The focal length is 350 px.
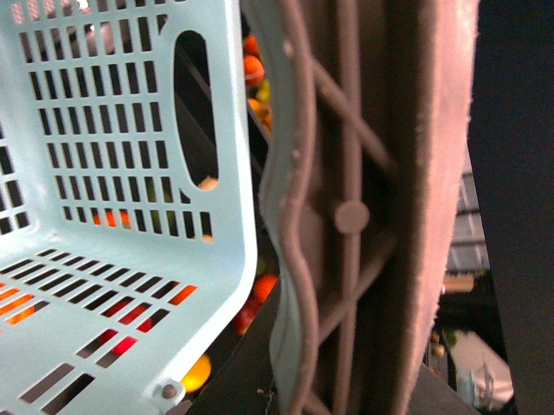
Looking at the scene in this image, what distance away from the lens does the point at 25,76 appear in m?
0.272

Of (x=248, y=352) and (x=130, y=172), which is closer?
(x=248, y=352)

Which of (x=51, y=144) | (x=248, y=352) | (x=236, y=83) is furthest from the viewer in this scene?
(x=51, y=144)

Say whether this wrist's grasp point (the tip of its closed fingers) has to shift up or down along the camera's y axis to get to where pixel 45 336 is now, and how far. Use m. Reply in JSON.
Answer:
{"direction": "down", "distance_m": 0.056}

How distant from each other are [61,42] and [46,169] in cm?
10.7

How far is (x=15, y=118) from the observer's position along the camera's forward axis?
0.906 ft

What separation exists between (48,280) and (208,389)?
0.257 metres

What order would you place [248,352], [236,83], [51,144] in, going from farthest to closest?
[51,144], [236,83], [248,352]

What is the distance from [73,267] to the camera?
278mm

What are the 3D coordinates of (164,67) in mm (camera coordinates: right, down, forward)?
(-77, -101, 239)

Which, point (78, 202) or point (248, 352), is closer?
point (248, 352)

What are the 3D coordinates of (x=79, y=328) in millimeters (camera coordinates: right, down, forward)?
(-124, 74, 216)

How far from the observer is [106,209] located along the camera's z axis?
304 mm

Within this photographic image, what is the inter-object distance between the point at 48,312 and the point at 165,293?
0.077 m

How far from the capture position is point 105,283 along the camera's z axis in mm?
257

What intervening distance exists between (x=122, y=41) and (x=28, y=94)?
101 millimetres

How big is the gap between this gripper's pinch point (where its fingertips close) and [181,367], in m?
0.128

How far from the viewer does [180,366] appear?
19.2cm

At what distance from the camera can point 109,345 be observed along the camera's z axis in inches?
7.92

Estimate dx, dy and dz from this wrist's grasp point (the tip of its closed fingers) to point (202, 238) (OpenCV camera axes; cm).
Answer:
(-6.6, -0.1, 16.3)

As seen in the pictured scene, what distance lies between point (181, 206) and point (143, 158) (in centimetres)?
5.6

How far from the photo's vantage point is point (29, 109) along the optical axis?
0.279 meters

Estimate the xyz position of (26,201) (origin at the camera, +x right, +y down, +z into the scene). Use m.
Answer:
(-0.214, -0.008, 0.293)

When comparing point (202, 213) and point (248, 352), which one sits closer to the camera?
point (248, 352)

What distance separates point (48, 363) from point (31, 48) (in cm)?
23.0

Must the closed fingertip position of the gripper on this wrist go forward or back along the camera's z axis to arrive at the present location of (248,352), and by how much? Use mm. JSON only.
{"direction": "back", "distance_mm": 26}

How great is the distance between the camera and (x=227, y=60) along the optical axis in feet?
0.690
